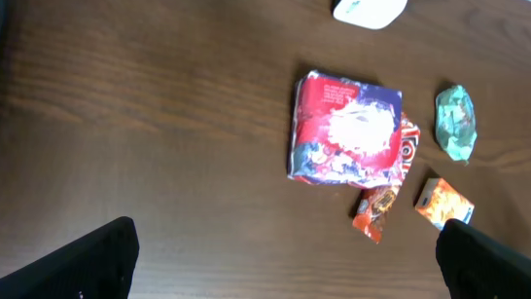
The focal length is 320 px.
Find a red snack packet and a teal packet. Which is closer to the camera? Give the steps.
Red snack packet: pixel (378, 197), depth ≈ 39.0 cm
Teal packet: pixel (456, 133), depth ≈ 44.3 cm
Compare the depths: 39.0 < 44.3
Closer to the camera: red snack packet
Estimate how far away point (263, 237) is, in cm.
35.7
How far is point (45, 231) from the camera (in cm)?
28.4
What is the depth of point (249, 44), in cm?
38.6
